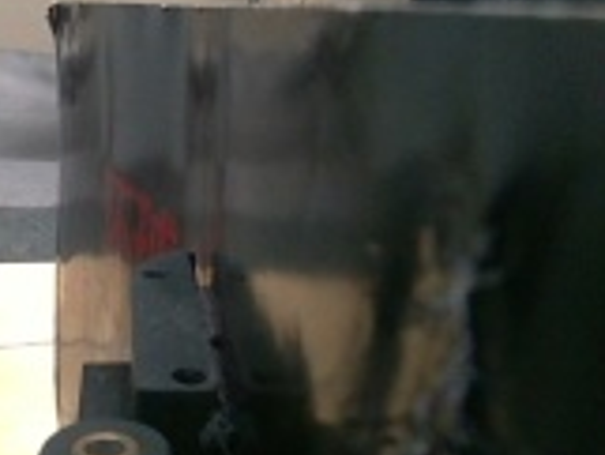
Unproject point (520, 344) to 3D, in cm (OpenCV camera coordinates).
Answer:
(1.3, 0.7, 5.4)

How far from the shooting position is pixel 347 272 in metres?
0.07

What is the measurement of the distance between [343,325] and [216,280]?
0.03m

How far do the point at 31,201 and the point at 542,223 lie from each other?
1.77m

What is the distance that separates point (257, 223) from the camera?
8.9 centimetres

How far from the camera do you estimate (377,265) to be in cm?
6.8

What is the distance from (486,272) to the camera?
0.187ft

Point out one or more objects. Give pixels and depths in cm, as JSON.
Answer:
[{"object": "glossy dark cover", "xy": [501, 370], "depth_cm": 5.6}]

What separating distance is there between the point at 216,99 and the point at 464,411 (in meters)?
0.06

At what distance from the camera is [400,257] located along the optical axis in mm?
65

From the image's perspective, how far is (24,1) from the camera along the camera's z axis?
152.9cm

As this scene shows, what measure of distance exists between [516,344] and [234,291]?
0.05 meters

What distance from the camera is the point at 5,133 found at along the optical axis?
6.332ft

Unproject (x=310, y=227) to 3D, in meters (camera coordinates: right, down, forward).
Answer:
(0.000, 0.000, 0.079)

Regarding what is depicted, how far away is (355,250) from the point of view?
2.81 inches
